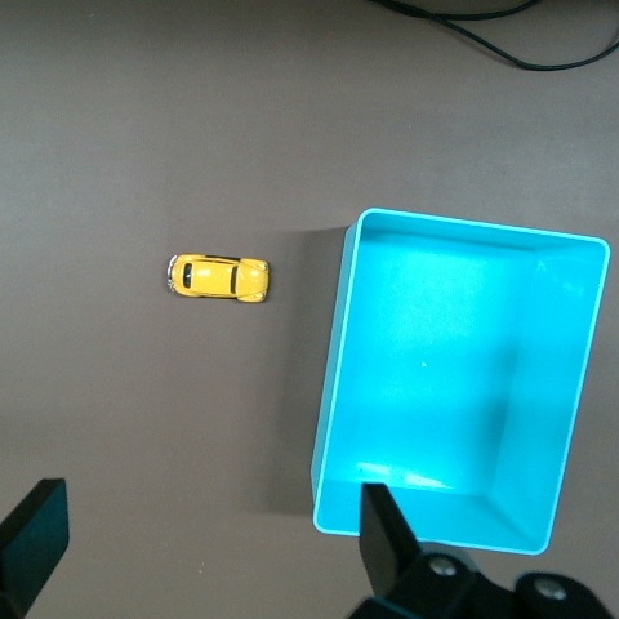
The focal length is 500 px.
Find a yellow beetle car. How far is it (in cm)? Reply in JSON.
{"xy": [195, 274], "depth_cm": 53.5}
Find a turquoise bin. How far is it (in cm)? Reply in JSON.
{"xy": [464, 323], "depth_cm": 57.5}
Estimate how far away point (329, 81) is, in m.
0.544
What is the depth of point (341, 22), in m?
0.538
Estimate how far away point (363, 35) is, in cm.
53.9
